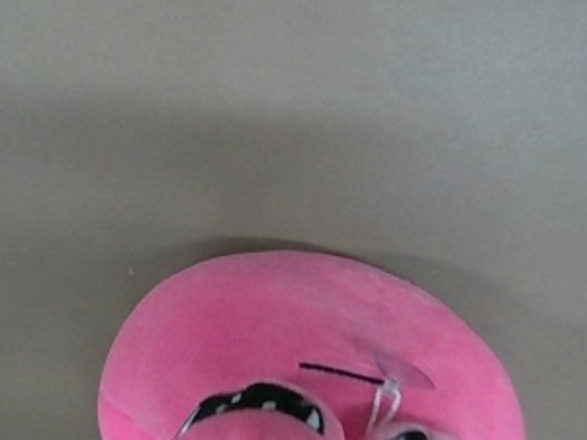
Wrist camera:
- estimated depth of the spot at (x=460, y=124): 37.5 cm
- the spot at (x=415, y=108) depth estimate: 37.6 cm
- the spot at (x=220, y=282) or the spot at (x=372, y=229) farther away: the spot at (x=372, y=229)
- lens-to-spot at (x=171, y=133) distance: 39.1 cm
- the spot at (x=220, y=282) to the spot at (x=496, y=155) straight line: 15.3 cm
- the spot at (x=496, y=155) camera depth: 37.6 cm
